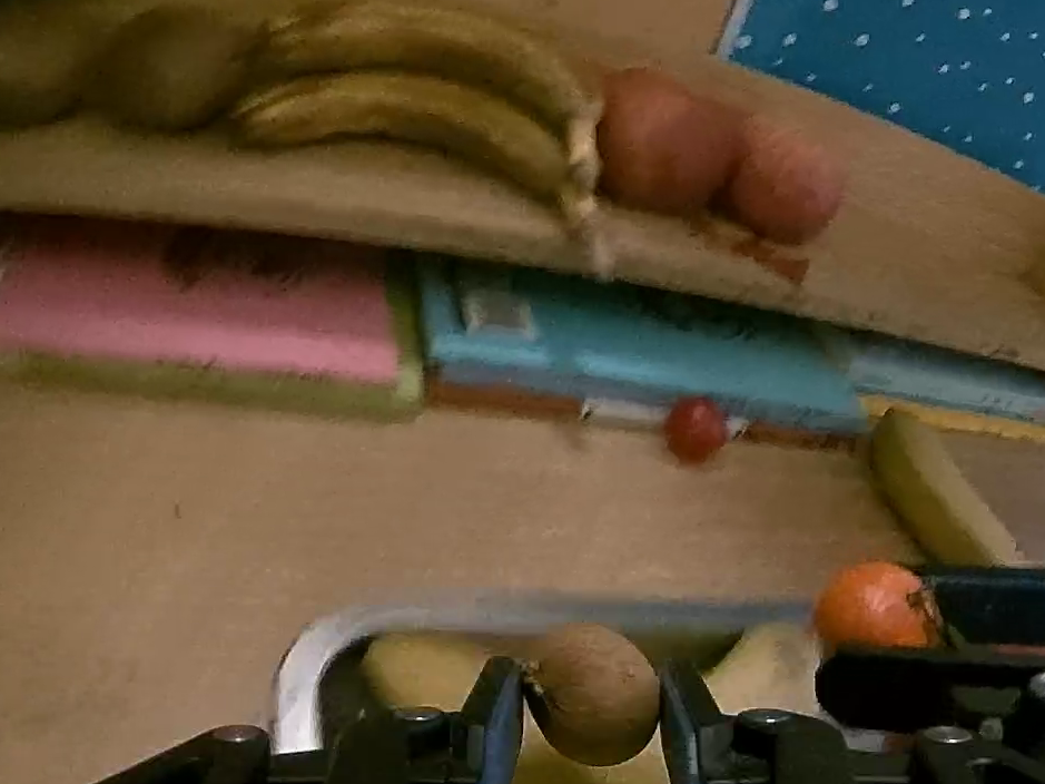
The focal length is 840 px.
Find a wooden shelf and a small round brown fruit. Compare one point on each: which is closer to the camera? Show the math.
Wooden shelf: at (383, 205), depth ≈ 28.6 cm
Small round brown fruit: at (591, 708), depth ≈ 15.0 cm
Depths: 15.0 < 28.6
Answer: small round brown fruit
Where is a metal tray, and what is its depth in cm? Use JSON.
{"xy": [299, 662], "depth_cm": 19.4}
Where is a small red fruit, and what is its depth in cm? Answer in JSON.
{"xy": [694, 430], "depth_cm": 33.6}
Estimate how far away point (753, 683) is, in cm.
21.7
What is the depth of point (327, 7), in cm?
27.7
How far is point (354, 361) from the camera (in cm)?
29.3
